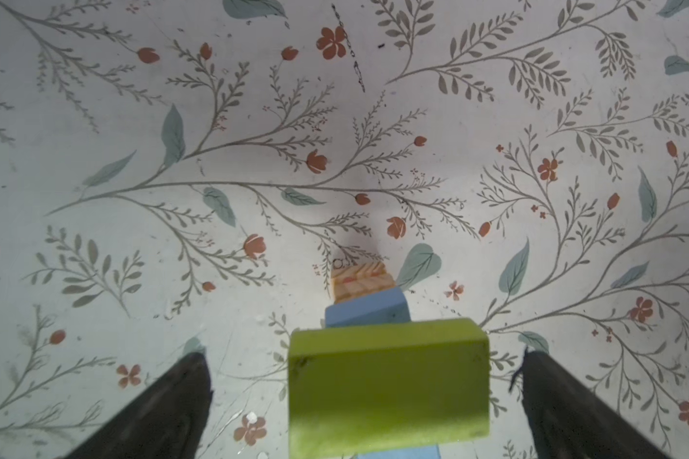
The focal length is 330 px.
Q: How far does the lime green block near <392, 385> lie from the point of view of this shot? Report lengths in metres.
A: Around 0.09 m.
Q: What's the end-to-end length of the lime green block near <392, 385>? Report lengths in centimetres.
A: Around 6 cm.
